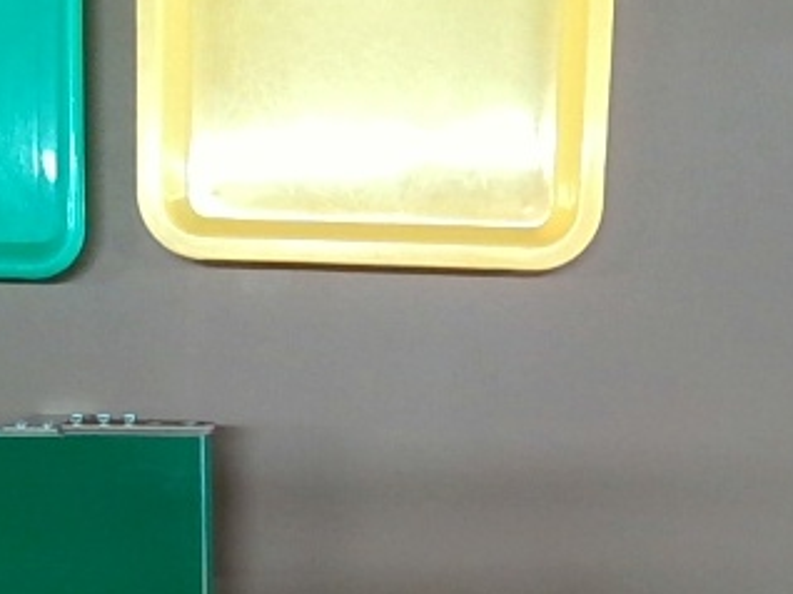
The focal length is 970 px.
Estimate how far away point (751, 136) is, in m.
0.568
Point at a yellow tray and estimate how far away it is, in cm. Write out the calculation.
Pixel: (375, 8)
Endpoints: (140, 39), (609, 39)
Size in the image = 609 - 140 = 469 px
Real size ≈ 26.3 cm
Depth = focal length * real size / size in the image = 970 * 26.3 / 469 = 54.4 cm
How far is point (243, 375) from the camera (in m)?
0.587
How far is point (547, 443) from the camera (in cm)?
59.2
